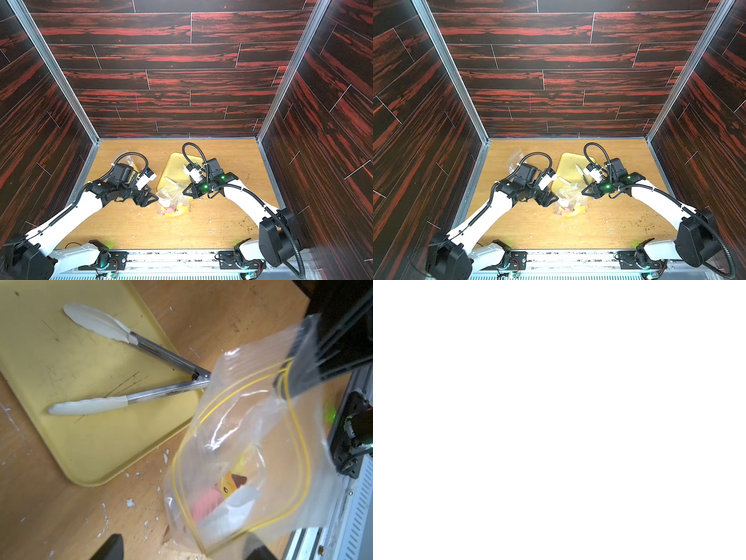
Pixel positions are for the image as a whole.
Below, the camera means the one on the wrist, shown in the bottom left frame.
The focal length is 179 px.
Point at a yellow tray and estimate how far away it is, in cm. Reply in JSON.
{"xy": [29, 363], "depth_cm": 23.2}
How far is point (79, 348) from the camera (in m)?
0.257
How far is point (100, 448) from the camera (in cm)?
23.3
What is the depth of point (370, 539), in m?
0.329
